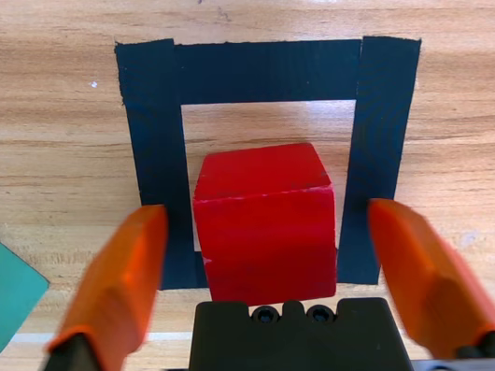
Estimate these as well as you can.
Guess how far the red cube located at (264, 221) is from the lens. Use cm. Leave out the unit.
10.3
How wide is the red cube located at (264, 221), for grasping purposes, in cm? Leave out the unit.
3.9
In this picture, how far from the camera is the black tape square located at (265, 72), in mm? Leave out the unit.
126
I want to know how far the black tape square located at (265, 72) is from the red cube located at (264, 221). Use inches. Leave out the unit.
2.2
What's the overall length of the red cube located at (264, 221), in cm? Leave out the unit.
5.5
